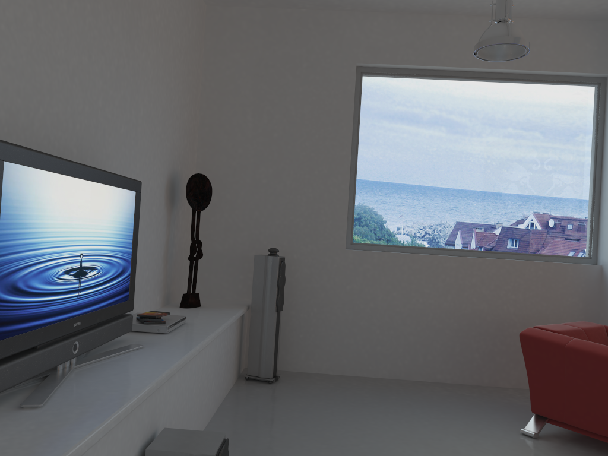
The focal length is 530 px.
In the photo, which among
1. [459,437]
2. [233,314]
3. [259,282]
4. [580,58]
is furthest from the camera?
[580,58]

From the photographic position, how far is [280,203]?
16.7 ft

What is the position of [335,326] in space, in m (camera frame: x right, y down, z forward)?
(0.30, 0.94, 5.04)

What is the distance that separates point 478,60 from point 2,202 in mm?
4467

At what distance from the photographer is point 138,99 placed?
3.57 metres

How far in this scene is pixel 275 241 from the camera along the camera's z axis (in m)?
5.09

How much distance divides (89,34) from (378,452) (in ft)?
9.65

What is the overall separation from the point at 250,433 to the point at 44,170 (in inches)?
86.8

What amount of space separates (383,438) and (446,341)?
1.74m

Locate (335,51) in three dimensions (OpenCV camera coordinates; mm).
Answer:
(307, -1702, 5089)

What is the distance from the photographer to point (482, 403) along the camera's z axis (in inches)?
173

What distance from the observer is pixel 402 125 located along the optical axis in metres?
5.17

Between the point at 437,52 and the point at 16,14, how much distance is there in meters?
3.86

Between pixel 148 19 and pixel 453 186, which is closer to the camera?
pixel 148 19

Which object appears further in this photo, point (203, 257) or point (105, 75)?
point (203, 257)

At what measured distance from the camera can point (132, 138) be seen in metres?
3.49

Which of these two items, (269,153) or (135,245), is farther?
(269,153)

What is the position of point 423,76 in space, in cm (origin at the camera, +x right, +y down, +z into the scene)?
(117, -148, 515)

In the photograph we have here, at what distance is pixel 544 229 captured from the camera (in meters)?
5.08

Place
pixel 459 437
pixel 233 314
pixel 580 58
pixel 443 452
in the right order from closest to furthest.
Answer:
pixel 443 452, pixel 459 437, pixel 233 314, pixel 580 58

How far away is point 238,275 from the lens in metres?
5.10

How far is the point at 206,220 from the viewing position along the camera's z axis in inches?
202

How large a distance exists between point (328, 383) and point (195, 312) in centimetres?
142
